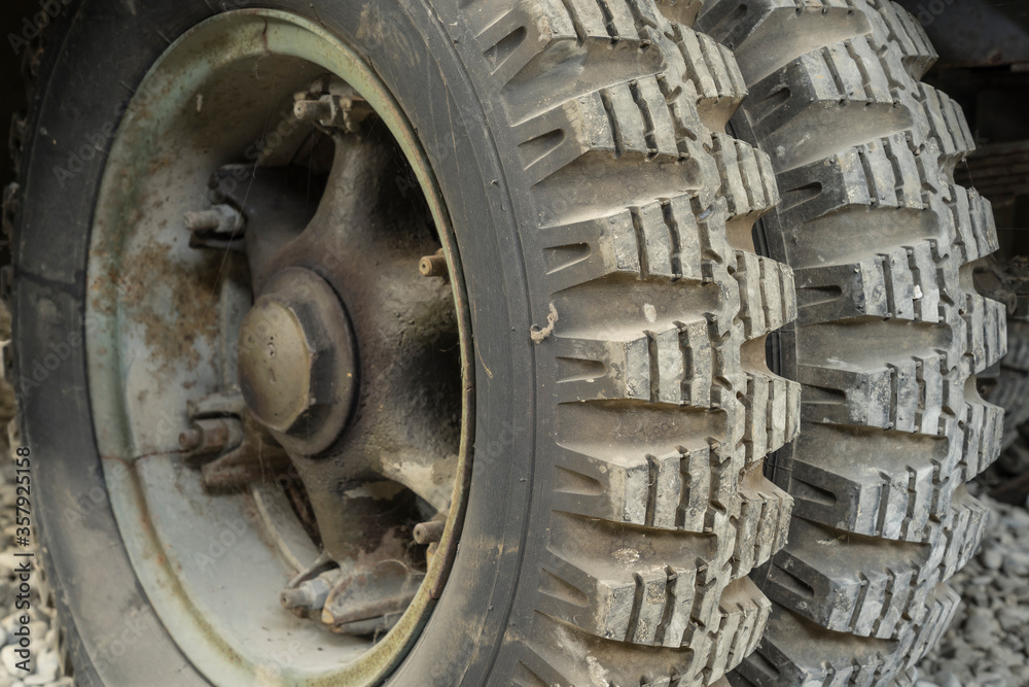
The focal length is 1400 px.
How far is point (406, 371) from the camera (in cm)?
99.1
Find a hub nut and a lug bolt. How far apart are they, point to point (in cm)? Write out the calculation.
Hub nut: at (297, 362), depth ≈ 98.9 cm
Lug bolt: at (211, 436), depth ≈ 115.1 cm
Gap in the image plane ≈ 11.5 cm
Depth gap = 115.1 − 98.9 = 16.2 cm
Straight-line distance = √(gap in the image plane² + depth gap²) = √(11.5² + 16.2²) = 19.9 cm
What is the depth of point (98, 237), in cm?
114.7
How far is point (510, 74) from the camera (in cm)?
80.4
